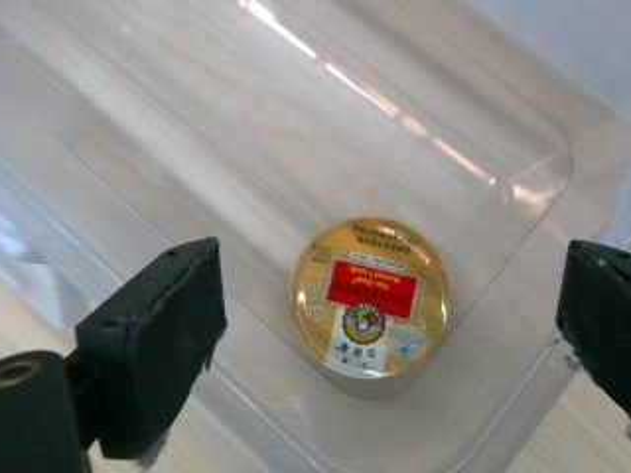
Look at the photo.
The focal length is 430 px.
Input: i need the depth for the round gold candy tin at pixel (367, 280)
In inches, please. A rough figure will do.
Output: Somewhere near 7 in.
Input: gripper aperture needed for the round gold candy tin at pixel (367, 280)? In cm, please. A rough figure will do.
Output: 7 cm wide.
